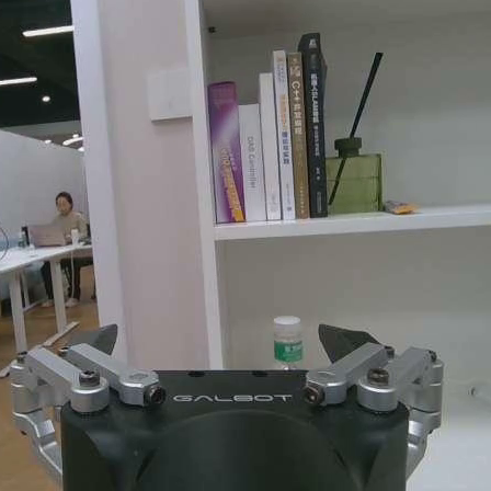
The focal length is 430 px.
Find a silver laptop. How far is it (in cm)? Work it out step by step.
Location: (43, 233)
Opposite edges: (30, 236), (64, 236)
Size in pixels = 64 - 30 = 34 px
Actual size ≈ 30.4 cm
Distance = focal length * actual size / size in pixels = 430 * 30.4 / 34 = 384.5 cm
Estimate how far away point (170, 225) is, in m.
0.844
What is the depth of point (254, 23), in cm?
72.4
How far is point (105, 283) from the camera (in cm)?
85.8
